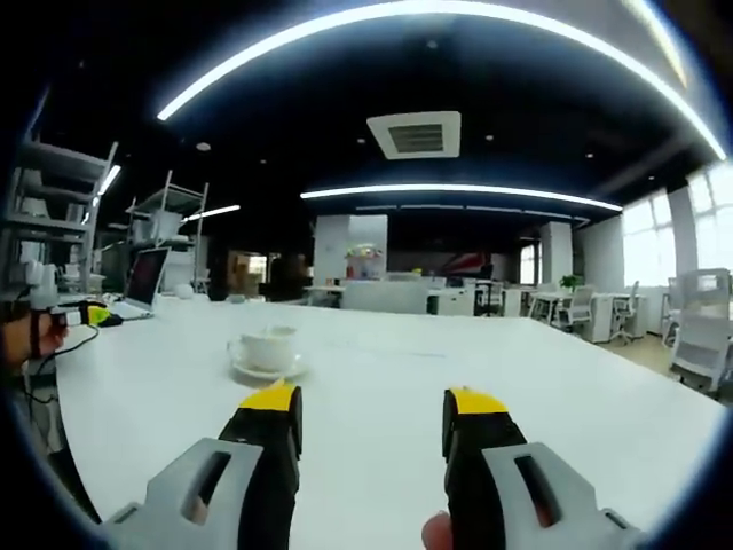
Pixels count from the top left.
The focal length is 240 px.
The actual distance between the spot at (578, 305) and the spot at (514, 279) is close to 2.37 m.
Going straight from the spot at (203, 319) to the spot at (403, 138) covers 2.51 m.
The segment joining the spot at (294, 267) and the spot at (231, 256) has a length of 1.56 m.
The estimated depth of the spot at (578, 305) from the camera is 2.55 m.
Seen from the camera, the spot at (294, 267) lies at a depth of 5.06 m.
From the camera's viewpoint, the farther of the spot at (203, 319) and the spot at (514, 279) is the spot at (514, 279).
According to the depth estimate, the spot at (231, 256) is 4.85 m from the camera.
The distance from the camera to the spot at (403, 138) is 2.32 m.
